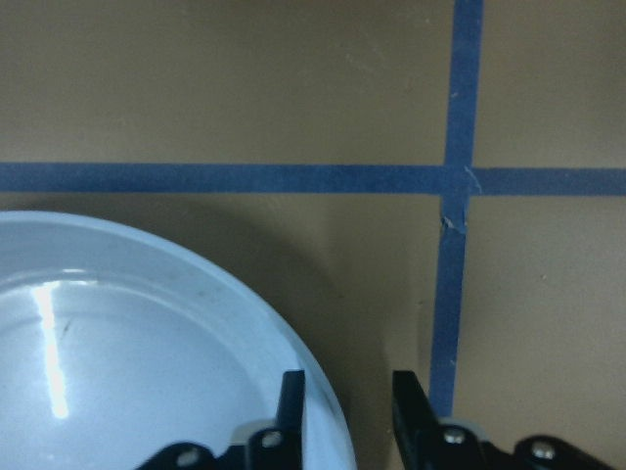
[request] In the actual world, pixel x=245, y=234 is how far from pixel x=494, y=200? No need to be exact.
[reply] 9 cm
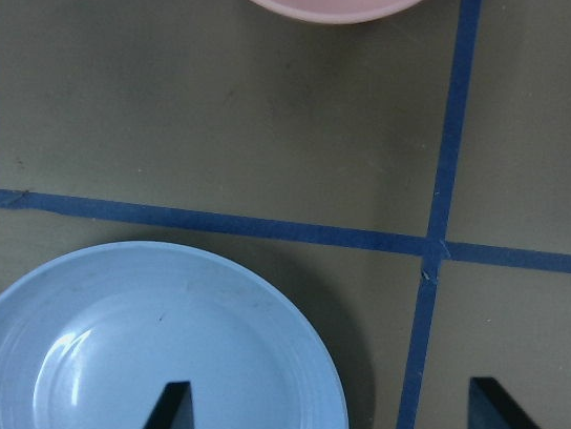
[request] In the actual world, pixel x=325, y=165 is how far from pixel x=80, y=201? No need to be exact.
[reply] 13 cm
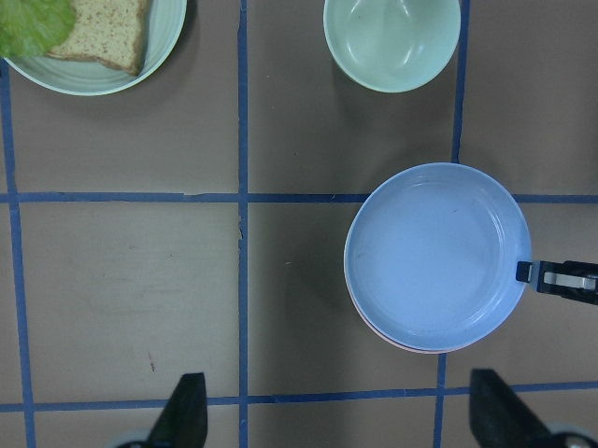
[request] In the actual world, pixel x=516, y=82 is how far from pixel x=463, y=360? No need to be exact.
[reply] 34 cm
